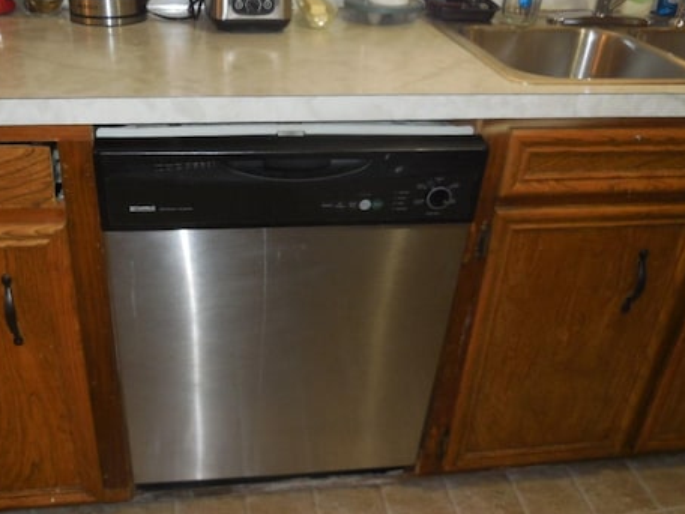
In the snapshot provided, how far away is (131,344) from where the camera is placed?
1.31m

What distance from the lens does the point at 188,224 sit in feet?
3.91

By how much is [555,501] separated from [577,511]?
5cm

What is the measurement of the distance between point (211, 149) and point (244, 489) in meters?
0.85

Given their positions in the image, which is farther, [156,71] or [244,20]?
[244,20]

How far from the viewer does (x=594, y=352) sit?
5.04ft

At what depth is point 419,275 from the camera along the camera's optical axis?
1.35m

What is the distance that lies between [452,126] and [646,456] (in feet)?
3.43

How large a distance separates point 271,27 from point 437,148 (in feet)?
1.69

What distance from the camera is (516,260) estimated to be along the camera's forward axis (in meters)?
1.38

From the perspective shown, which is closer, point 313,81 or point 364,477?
point 313,81

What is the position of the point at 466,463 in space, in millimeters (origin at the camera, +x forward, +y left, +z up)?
(1632, -272, -456)

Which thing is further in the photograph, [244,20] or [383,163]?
[244,20]

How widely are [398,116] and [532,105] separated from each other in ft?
0.74

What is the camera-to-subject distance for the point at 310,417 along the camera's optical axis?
1504 millimetres

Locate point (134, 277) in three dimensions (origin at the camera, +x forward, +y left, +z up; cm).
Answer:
(123, 36, -3)

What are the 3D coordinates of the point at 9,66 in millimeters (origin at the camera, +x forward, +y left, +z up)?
(1215, 564, 323)

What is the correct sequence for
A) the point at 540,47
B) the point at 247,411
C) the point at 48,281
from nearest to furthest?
the point at 48,281, the point at 247,411, the point at 540,47

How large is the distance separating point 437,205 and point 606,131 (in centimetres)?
32

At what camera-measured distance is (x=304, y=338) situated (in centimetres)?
138

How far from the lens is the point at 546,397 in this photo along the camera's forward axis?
5.16 ft

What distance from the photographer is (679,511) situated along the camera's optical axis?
1.71 m

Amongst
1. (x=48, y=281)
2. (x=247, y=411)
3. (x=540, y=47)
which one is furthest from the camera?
(x=540, y=47)
